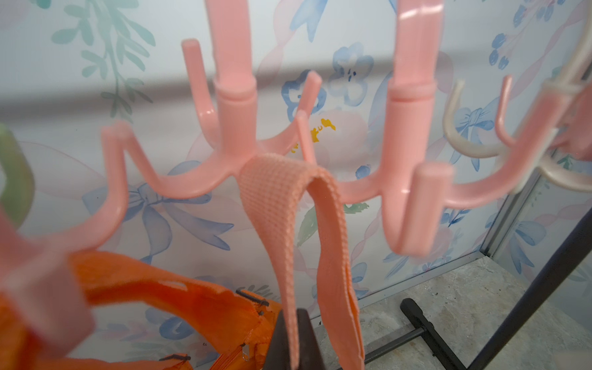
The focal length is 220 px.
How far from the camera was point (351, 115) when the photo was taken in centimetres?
33.6

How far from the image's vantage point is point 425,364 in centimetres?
43.6

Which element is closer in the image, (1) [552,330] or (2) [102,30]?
(2) [102,30]

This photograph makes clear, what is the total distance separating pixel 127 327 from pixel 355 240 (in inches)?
16.79

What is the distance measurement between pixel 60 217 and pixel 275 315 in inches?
10.48

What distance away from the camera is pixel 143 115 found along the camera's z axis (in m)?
0.241

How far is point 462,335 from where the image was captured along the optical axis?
1.576 ft

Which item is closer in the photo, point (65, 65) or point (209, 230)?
point (65, 65)

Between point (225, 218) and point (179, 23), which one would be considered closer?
point (179, 23)

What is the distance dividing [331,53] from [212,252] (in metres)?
0.317

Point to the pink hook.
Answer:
(234, 132)

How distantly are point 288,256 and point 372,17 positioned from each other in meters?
0.321

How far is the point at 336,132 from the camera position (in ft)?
1.114

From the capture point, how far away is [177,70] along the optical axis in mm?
236

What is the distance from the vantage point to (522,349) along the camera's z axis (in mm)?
455

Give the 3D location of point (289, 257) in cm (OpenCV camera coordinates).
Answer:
(-0.2, 2.1, 6.7)

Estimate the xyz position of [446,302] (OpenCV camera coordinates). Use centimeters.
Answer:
(36.4, 26.7, 54.0)

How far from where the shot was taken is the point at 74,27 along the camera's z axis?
19.7cm

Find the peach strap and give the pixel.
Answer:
[276,212]
